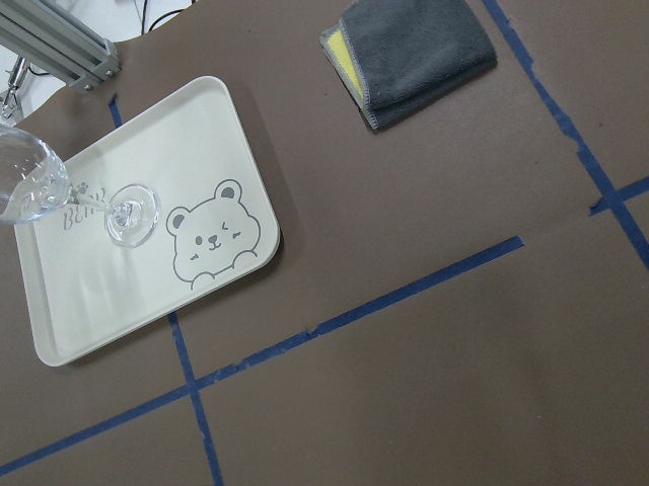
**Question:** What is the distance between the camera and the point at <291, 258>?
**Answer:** 43.4 cm.

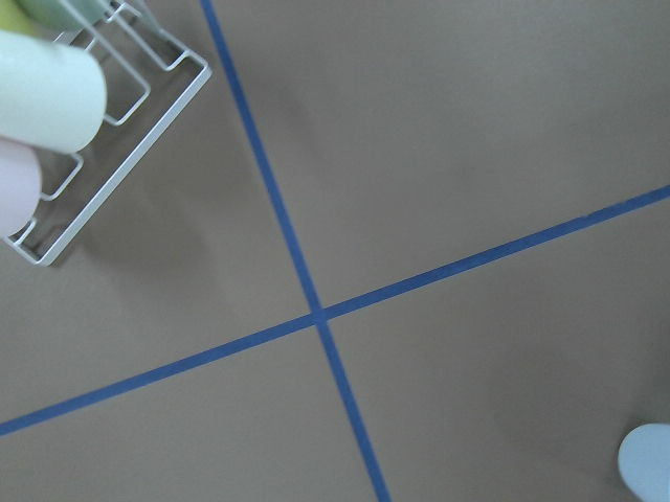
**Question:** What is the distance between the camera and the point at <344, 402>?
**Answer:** 38.7 cm.

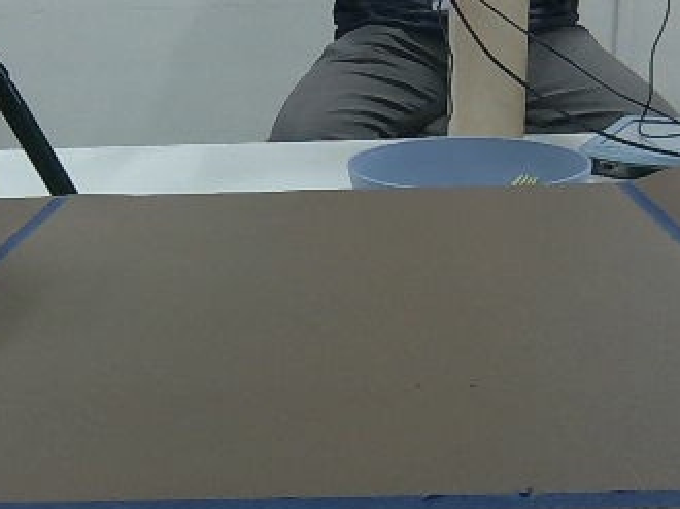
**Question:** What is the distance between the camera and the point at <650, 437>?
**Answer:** 35.7 cm.

